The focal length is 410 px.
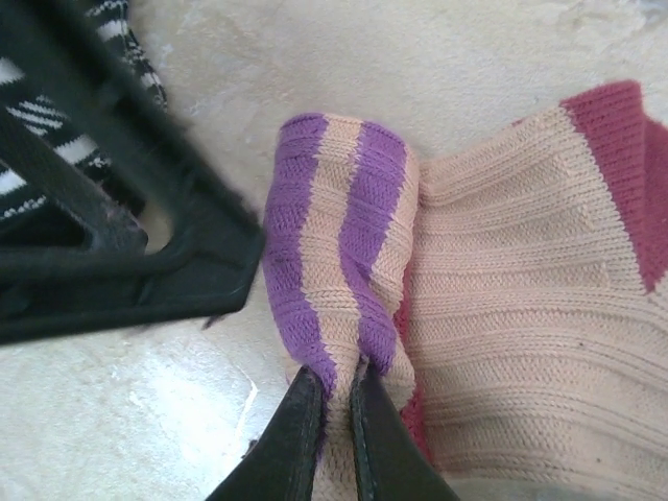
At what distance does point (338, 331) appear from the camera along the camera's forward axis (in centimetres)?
8.5

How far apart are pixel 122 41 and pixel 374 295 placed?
0.154 m

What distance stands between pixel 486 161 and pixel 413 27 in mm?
71

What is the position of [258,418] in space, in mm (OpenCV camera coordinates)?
(-21, 48, 116)

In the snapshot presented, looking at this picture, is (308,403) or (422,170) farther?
(422,170)

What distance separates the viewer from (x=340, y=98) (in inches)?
5.73

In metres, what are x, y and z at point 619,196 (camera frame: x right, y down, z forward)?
(0.067, -0.012, 0.095)

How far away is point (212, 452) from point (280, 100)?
11.9 centimetres

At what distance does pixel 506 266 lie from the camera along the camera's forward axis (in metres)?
0.106

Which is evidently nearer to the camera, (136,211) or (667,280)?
(667,280)

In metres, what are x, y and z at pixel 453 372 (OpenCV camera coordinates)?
(0.030, 0.030, 0.099)

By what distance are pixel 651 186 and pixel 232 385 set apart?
0.122 meters

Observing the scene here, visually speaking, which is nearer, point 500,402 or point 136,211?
point 500,402

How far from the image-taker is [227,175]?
0.477 feet

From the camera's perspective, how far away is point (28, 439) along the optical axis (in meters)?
0.129

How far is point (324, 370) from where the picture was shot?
0.268 ft

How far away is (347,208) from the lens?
3.81 inches

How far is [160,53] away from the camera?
0.174m

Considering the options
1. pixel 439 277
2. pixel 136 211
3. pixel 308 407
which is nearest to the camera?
pixel 308 407

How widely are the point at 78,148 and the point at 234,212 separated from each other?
4.96 inches

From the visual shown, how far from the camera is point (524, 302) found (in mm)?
101

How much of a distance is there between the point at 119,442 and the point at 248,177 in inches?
3.62

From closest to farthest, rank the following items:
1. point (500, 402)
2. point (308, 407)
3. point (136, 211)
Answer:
1. point (308, 407)
2. point (500, 402)
3. point (136, 211)
